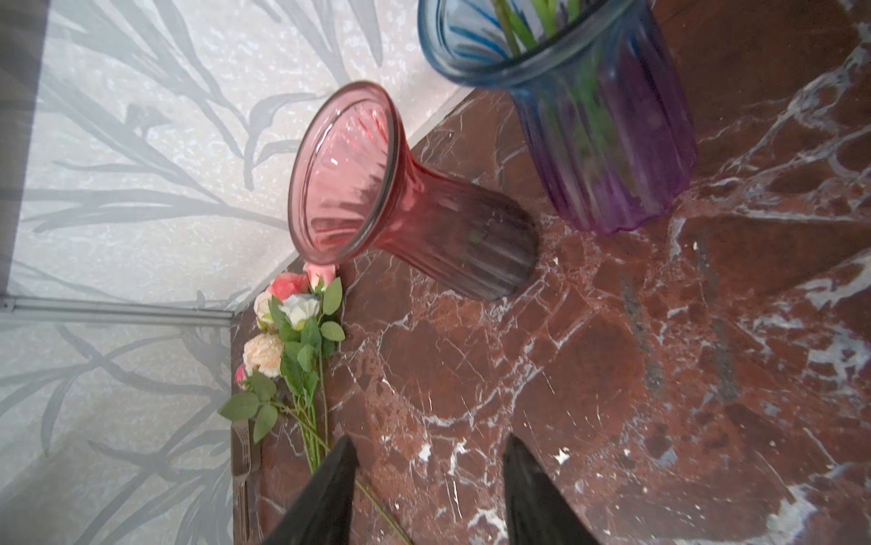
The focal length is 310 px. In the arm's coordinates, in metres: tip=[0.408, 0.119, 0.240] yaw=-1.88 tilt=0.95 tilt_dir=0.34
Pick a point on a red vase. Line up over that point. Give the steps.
Red vase: at (473, 262)
Spot straight below the gripper: (592, 387)
Error right in the image ≈ -0.054 m
Error up in the image ≈ 0.094 m
Image right, in the arm's axes = (cos(yaw), sin(yaw)) = (cos(-1.88), sin(-1.88)) = (-0.304, -0.953)
Image up, in the arm's axes = (-sin(yaw), cos(yaw)) = (0.953, -0.304)
Move = error right × image right + error up × image up = -0.054 × (-0.304, -0.953) + 0.094 × (0.953, -0.304) = (0.106, 0.023) m
New position = tip + move = (0.408, 0.119) + (0.106, 0.023) = (0.514, 0.142) m
Length of the move = √(0.106² + 0.023²) = 0.108 m
Lined up before moving (within 0.02 m)? 0.108 ≥ 0.02, so no
